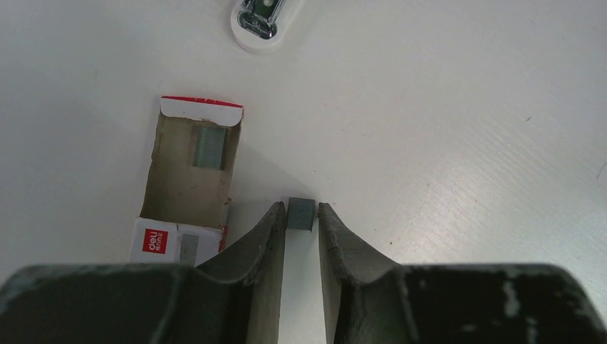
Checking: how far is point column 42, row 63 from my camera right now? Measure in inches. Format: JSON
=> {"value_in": 5.7}
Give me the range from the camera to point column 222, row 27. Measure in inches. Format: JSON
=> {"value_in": 6.0}
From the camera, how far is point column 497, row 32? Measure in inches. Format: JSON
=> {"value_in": 6.4}
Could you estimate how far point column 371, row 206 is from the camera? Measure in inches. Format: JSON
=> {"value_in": 6.2}
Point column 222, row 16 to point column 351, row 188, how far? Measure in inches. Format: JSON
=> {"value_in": 4.2}
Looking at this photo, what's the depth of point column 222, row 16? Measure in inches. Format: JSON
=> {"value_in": 6.0}
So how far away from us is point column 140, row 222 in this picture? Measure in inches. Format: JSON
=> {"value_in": 5.3}
